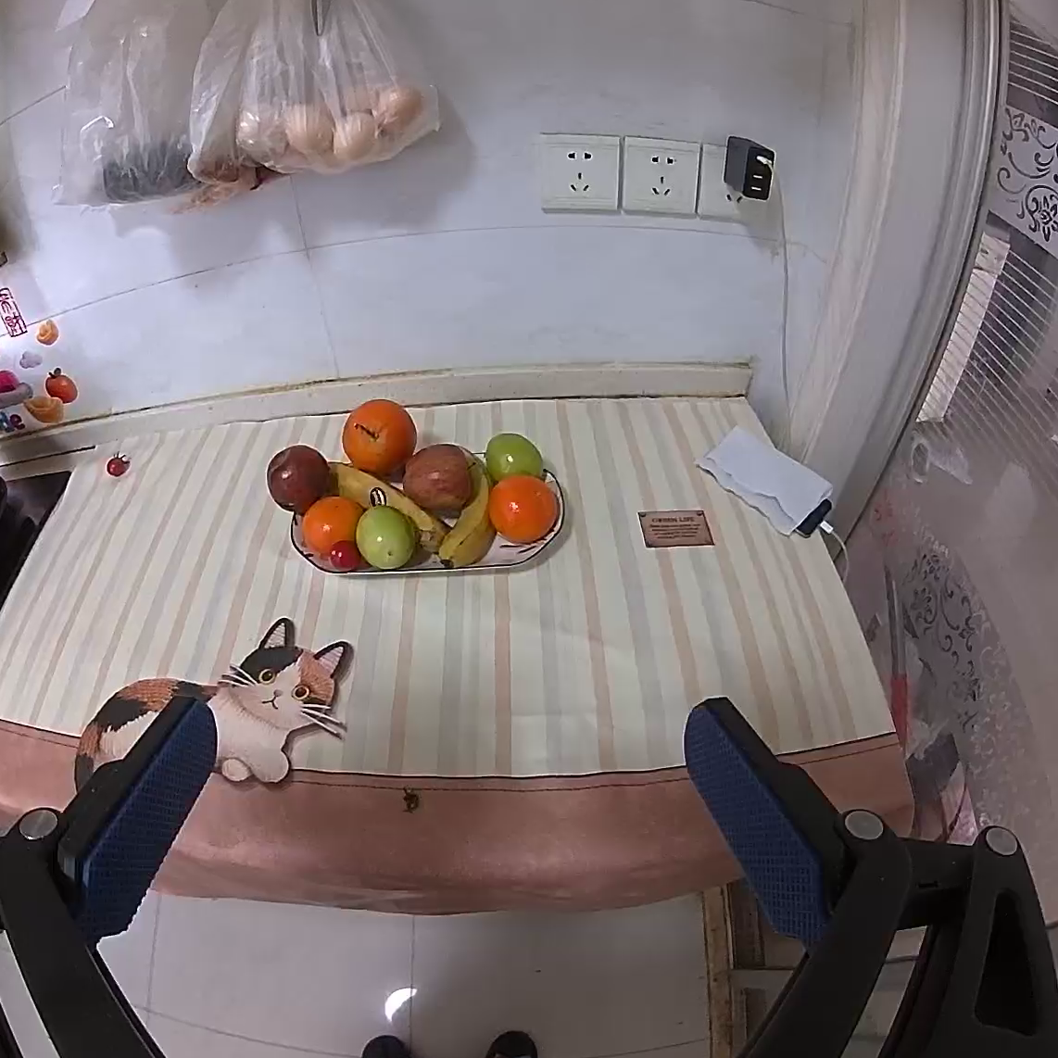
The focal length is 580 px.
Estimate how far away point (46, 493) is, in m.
0.73
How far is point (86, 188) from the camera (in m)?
0.38
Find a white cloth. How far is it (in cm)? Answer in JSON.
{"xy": [742, 463], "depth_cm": 59.1}
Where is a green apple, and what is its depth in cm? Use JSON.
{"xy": [383, 534], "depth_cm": 51.0}
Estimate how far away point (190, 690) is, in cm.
49.0
